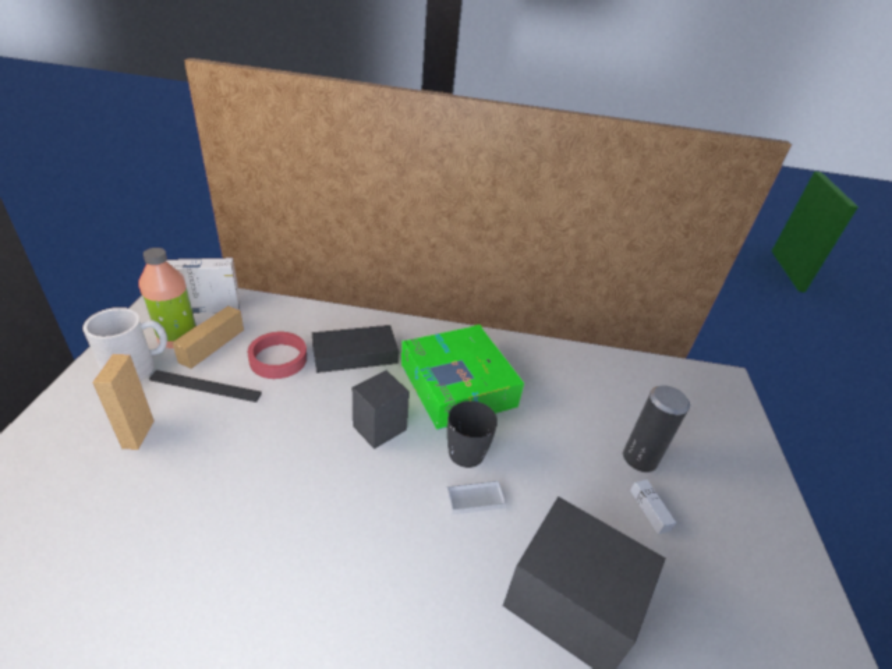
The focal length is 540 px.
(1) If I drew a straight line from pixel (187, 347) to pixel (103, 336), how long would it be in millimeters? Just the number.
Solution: 124
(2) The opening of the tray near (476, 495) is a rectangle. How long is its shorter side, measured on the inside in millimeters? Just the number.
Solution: 33
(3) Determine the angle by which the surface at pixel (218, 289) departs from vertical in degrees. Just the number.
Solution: 0
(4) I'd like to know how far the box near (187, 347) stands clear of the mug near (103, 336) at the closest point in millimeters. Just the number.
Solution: 14
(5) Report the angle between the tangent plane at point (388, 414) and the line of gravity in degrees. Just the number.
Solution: 0
